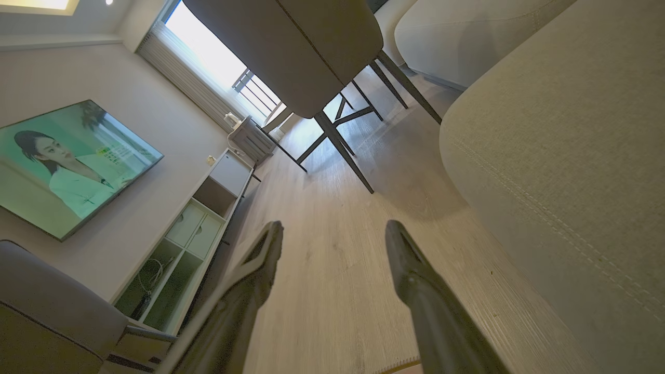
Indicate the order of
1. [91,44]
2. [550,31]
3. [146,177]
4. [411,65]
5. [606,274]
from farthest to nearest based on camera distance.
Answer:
[91,44] > [146,177] > [411,65] > [550,31] > [606,274]

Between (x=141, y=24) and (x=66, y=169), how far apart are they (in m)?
2.454

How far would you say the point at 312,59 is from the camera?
850mm

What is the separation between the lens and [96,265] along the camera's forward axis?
158.2 cm

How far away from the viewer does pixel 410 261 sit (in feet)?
0.278

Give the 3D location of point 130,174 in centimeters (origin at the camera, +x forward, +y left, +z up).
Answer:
(212.1, 169.7, 9.7)

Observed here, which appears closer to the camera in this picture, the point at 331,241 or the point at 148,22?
the point at 331,241

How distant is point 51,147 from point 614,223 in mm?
2750

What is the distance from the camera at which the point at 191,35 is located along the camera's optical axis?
345.8 centimetres

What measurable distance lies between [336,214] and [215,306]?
46.61 inches

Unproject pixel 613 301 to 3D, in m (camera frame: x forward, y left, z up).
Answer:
(0.181, -0.214, -0.087)

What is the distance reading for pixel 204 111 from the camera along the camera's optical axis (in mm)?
3737

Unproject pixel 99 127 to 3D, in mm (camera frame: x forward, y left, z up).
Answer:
(2175, 2030, 516)

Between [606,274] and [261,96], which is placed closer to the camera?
[606,274]

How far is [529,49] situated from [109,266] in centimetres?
227.5

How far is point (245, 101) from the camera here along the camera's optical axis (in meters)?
3.887

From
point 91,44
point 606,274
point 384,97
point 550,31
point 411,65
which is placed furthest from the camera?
point 91,44

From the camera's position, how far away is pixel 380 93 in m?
1.895

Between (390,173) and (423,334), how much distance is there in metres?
1.094

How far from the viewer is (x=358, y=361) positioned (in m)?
0.659

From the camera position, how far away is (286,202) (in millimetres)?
1913

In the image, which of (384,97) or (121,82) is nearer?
(384,97)

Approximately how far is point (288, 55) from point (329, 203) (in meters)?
0.771
